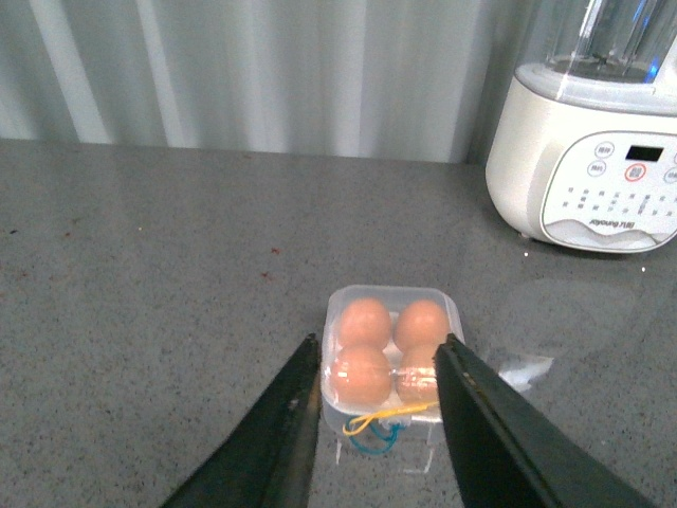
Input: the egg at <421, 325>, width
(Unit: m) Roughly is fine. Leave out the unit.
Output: 0.04
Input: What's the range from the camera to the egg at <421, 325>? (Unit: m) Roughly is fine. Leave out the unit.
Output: 0.31
